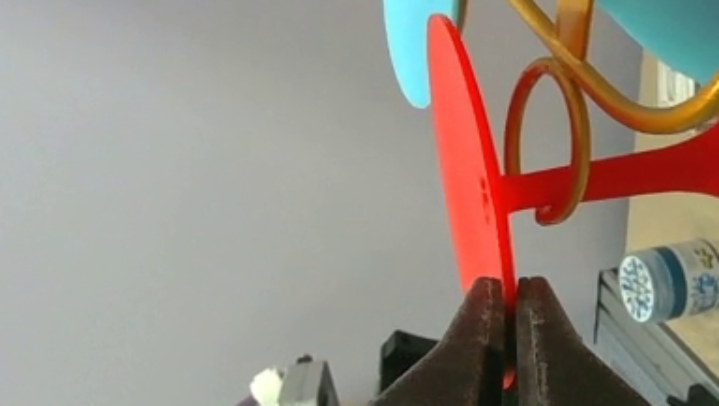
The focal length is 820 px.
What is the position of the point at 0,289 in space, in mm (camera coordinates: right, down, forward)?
(-297, 73, 761)

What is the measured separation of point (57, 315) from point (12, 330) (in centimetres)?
3.8

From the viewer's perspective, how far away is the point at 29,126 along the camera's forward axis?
2.324 ft

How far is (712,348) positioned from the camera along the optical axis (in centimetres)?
68.5

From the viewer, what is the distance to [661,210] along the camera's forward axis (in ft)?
2.422

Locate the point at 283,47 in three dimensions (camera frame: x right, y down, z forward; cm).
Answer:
(-6.0, -13.1, 71.2)

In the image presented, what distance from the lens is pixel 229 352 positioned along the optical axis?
82.4 cm

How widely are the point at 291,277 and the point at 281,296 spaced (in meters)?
0.021

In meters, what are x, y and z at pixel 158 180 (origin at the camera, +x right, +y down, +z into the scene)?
(-0.166, -0.019, 0.742)

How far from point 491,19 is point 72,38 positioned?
0.342 m

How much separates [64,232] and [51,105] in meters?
0.112

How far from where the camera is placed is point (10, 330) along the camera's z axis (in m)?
0.777

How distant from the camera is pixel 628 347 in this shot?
842 millimetres

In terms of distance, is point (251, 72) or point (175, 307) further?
point (175, 307)

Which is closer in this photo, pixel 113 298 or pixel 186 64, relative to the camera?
pixel 186 64

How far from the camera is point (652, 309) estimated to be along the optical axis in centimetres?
65.1

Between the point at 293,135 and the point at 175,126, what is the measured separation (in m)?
0.097

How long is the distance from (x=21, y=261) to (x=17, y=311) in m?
0.050

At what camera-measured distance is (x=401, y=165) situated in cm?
77.5

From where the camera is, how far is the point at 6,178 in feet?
2.372

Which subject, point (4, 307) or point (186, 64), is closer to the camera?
point (186, 64)
